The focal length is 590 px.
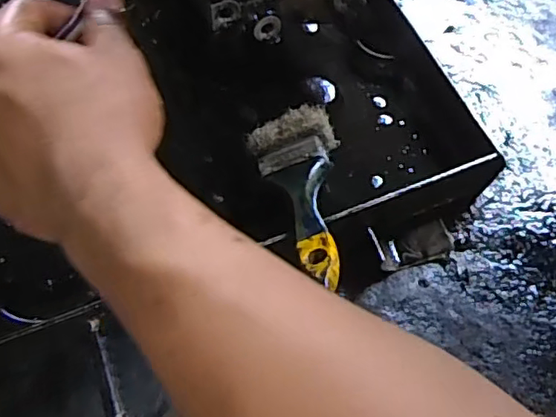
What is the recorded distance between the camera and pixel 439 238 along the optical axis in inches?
16.72

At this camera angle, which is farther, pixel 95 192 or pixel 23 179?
pixel 23 179

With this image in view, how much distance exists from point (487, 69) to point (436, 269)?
19.8 cm

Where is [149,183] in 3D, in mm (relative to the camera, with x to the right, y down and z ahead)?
(-50, -10, 228)

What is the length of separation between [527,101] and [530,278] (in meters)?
0.162

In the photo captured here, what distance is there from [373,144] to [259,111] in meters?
0.093

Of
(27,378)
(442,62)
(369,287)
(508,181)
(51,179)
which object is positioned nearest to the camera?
(51,179)

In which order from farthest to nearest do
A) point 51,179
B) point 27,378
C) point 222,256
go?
point 27,378
point 51,179
point 222,256

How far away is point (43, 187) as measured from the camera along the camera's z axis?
24.1 centimetres

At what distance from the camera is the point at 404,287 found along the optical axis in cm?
41.1

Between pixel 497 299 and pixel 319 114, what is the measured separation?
7.14 inches

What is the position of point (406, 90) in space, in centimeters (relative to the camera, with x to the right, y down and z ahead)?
(10.3, -9.5, 47.6)

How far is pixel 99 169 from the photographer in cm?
22.9

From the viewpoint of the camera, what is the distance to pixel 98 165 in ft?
0.756

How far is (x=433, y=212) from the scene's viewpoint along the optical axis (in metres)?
0.436

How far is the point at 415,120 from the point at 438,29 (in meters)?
0.116

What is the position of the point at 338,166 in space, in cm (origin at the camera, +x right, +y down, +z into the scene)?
(4.6, -3.2, 45.0)

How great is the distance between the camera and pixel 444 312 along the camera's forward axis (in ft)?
1.329

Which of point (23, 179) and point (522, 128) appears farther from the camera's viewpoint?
point (522, 128)

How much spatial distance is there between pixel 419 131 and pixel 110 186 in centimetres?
29.5

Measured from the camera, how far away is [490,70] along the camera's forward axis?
0.507m

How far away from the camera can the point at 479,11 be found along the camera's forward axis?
54.2 centimetres

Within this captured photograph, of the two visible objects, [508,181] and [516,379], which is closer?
[516,379]
